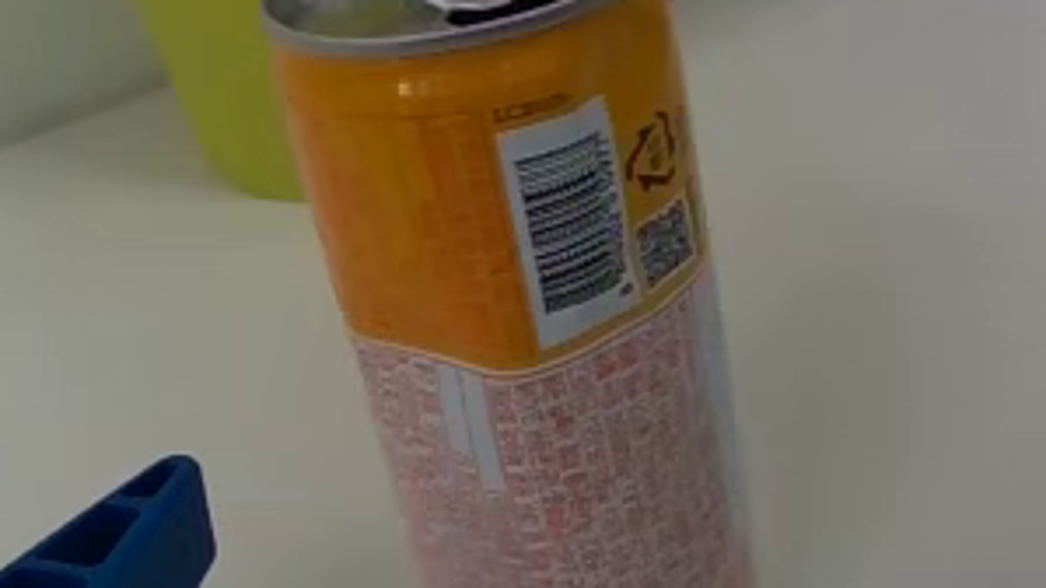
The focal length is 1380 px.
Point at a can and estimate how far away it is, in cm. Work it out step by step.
Pixel: (543, 369)
Edges: (369, 393), (717, 316)
Size in pixels = √((717 − 369)² + (393 − 316)²) = 356 px
Physical size ≈ 4.9 cm
Depth = focal length × physical size / size in pixels = 1380 × 4.9 / 356 = 19.0 cm
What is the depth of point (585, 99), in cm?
16.6
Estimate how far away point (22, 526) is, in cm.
29.7
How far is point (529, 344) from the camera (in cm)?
17.3
